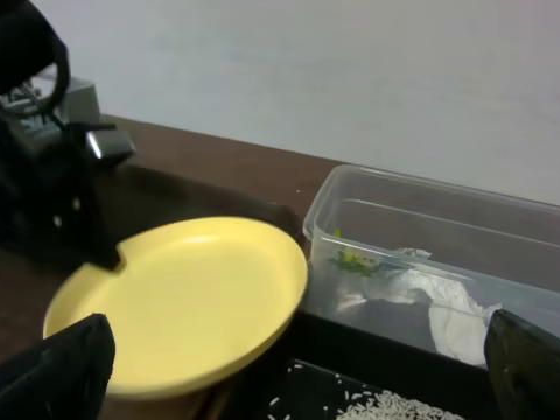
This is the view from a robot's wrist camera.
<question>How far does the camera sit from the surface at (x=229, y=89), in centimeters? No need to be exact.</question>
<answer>62 cm</answer>
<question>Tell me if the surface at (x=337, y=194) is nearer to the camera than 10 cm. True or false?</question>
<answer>false</answer>
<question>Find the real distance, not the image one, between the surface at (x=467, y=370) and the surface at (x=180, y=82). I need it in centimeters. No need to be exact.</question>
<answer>59 cm</answer>
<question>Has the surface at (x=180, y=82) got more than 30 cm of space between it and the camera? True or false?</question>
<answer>true</answer>
